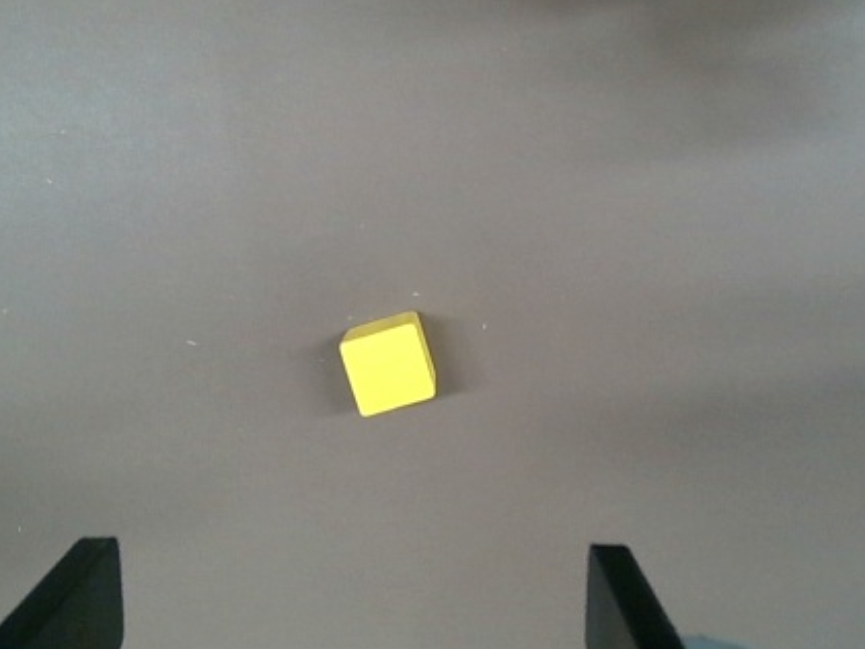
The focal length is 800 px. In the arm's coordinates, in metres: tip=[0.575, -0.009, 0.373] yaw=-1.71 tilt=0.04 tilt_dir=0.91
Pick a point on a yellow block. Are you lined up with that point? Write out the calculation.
Yellow block: at (389, 358)
Spot straight below the gripper: (410, 320)
Error right in the image ~ -0.013 m
Error up in the image ~ -0.023 m
Image right, in the arm's axes = (cos(yaw), sin(yaw)) = (cos(-1.71), sin(-1.71)) = (-0.139, -0.990)
Image up, in the arm's axes = (-sin(yaw), cos(yaw)) = (0.990, -0.139)
Move = error right * image right + error up * image up = -0.013 * (-0.139, -0.990) + (-0.023) * (0.990, -0.139) = (-0.021, 0.016) m
Target = tip + move = (0.575, -0.009) + (-0.021, 0.016) = (0.554, 0.007) m
Distance to move = sqrt((-0.021)**2 + 0.016**2) = 0.026 m
Lined up (within 0.02 m)? 0.026 >= 0.02, so no
